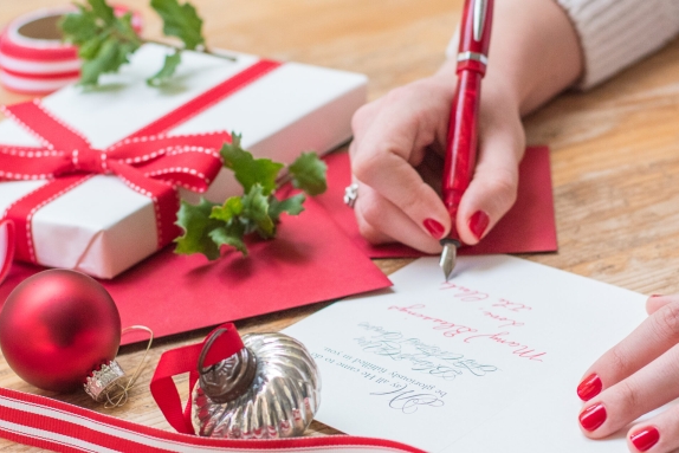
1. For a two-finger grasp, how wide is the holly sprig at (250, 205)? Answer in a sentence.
A gripper closing on the holly sprig at (250, 205) needs an opening of about 5.0 cm.
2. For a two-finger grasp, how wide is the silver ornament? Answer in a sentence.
A gripper closing on the silver ornament needs an opening of about 5.1 cm.
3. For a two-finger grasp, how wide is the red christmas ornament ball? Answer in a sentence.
A gripper closing on the red christmas ornament ball needs an opening of about 5.1 cm.
